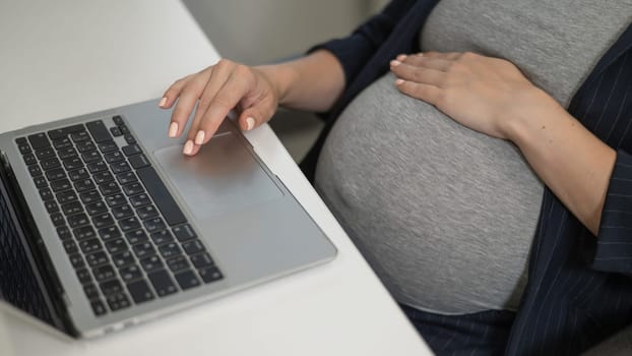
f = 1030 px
How much is the distance from the black keyboard key at x=161, y=195 to the laptop trackpad at x=217, y=177?
A) 4.3cm
B) 3.1cm
C) 8.6cm
D) 6.1cm
=> D)
Actual length of the laptop trackpad, please.
A) 12.3cm
B) 45.9cm
C) 23.7cm
=> A)
